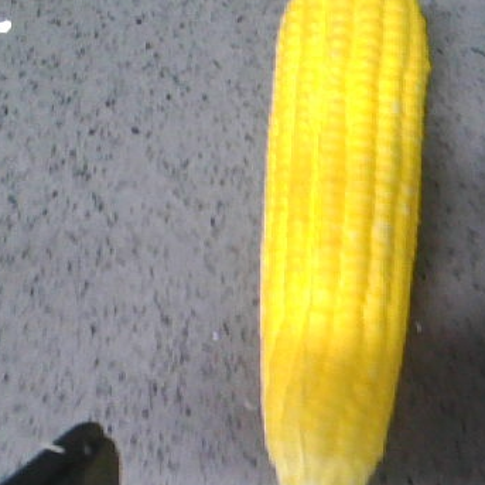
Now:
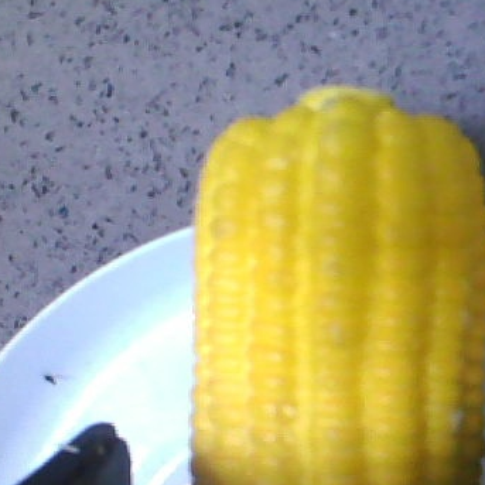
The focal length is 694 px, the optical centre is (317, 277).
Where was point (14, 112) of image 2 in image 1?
out of view
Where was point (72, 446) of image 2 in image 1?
on the gripper
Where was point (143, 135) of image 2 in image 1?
out of view
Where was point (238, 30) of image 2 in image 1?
out of view
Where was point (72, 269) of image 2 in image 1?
out of view
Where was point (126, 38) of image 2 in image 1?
out of view
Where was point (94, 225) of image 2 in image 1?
out of view
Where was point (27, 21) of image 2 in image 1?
out of view
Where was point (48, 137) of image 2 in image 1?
out of view
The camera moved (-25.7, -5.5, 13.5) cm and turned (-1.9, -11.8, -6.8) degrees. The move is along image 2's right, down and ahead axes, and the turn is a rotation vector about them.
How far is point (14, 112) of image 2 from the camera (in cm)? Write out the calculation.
Same point in image 1: out of view, so can't triangulate
Estimated depth ≈ 18.8 cm
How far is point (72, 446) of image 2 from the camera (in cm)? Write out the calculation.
Same point in image 1: it moves with the camera, so can't triangulate
Estimated depth ≈ 10.4 cm
